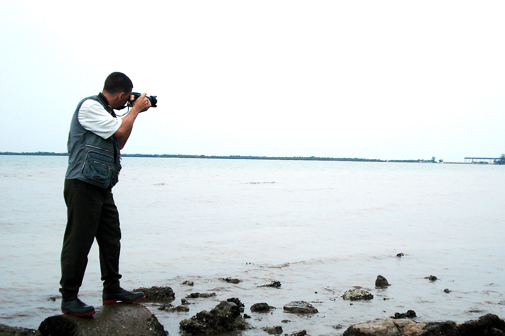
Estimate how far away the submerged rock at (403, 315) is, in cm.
498.4
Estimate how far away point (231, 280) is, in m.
6.73
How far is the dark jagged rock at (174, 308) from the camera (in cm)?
519.9
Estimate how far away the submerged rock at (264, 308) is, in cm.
525.8
